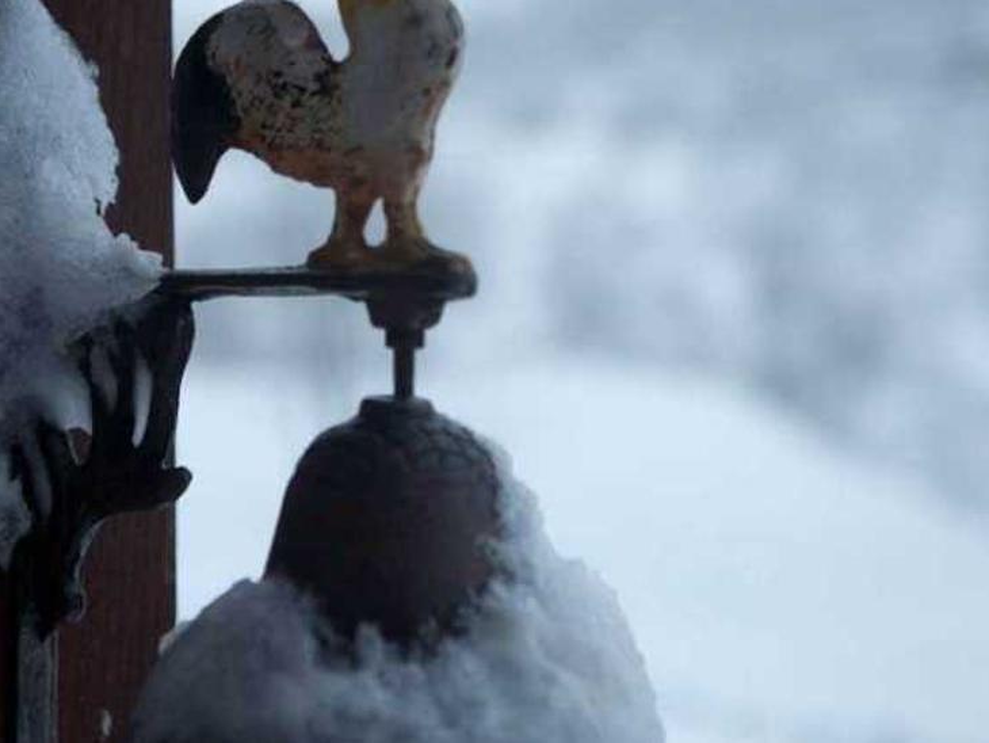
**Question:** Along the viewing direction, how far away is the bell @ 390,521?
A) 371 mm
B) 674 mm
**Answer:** B) 674 mm

